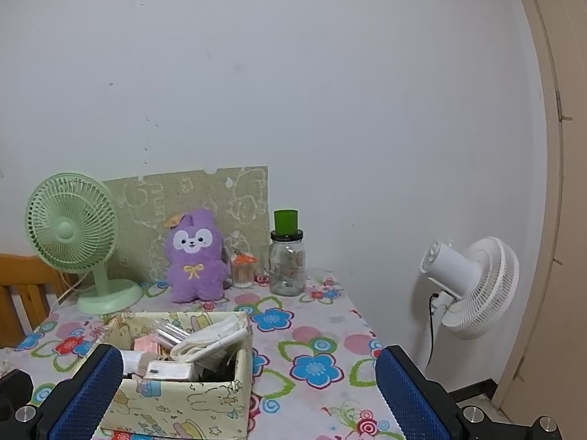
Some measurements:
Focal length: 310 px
Suppose the green lid gets towed away from the purple plush toy. Which side of the green lid is at the front, right or left? Return JSON.

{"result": "right"}

If you average the pixel positions of the green lid and the purple plush toy, is the result to the left or right of the purple plush toy? Return JSON.

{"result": "right"}

